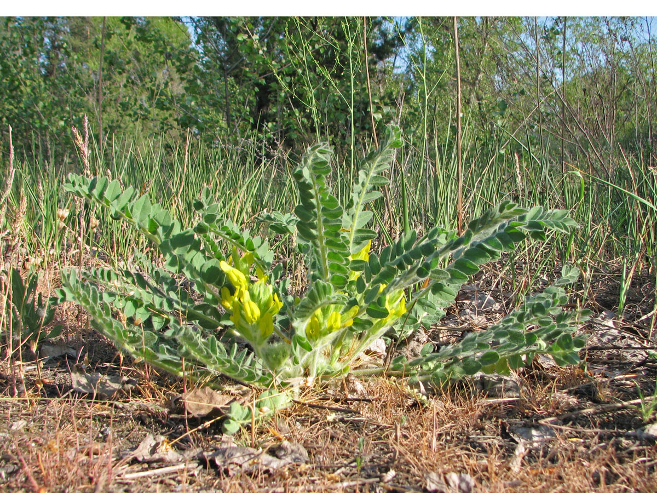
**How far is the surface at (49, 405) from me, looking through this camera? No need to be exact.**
18 in

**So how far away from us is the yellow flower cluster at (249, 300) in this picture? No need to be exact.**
18 in

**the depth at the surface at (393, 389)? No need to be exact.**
19 in

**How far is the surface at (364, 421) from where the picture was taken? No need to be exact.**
18 in

